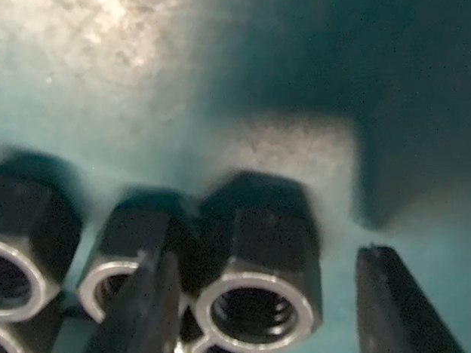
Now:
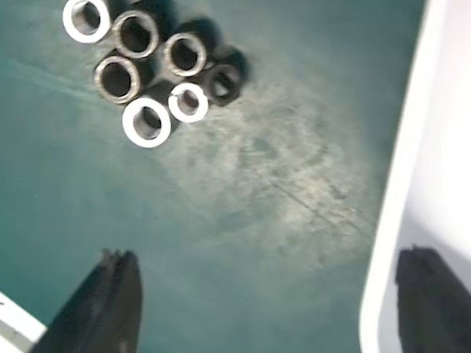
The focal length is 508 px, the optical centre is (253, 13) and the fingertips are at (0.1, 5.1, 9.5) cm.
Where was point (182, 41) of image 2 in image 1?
[120, 276]
